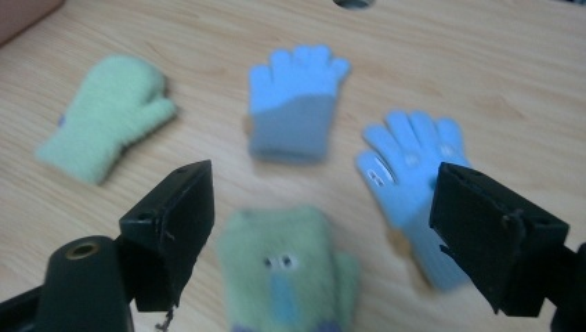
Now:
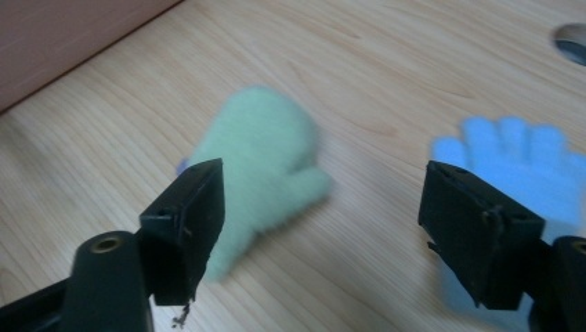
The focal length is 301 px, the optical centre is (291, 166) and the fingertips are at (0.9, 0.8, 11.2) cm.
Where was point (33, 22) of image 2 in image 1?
out of view
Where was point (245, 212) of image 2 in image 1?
[110, 133]
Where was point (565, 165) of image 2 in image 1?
[328, 65]
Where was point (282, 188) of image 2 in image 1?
[138, 115]
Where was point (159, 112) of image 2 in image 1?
[42, 93]
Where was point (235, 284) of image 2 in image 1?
[114, 185]
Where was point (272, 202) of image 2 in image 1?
[131, 124]
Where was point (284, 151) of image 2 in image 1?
[136, 91]
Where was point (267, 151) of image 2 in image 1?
[125, 94]
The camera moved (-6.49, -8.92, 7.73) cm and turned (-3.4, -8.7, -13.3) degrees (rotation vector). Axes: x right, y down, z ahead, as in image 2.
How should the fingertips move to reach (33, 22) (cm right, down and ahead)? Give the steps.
In image 1: out of view, so can't triangulate
Depth by eye ≈ 20.0 cm
Right of the camera ≈ -17.3 cm
Down from the camera ≈ -9.6 cm
From the fingertips = (right, down, depth) - fingertips = (-17.3, -9.6, 20.0) - (0.9, 0.8, 11.2) = (-18.2, -10.4, 8.8) cm
Between the fingers? no
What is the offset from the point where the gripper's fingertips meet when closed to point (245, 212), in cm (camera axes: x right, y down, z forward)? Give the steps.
In image 1: (110, 133)
Lens distortion: small
Without the rotation = (110, 133) rotated by (3.4, 8.7, 13.3) degrees = (179, 85)
Parallax in y = 85 - 212 = -127 px
Pixels from centre = 85 - 166 = -81 px
Depth = (focal length × move down - pixels from centre × move ahead) / parallax = (301 × (-8.92) - (-81) × 7.73) / (-127) = (-2684.92 - (-626.13)) / (-127) = -2058.79 / (-127) = 16.2 cm
Right of the camera = (x - centre x) × depth / focal length = (245 - 291) × 16.2 / 301 = -2.5 cm
Down from the camera = (y - centre y) × depth / focal length = (212 - 166) × 16.2 / 301 = 2.5 cm
From the fingertips = (right, down, depth) - fingertips = (-2.5, 2.5, 16.2) - (0.9, 0.8, 11.2) = (-3.4, 1.7, 5.0) cm
Between the fingers? no
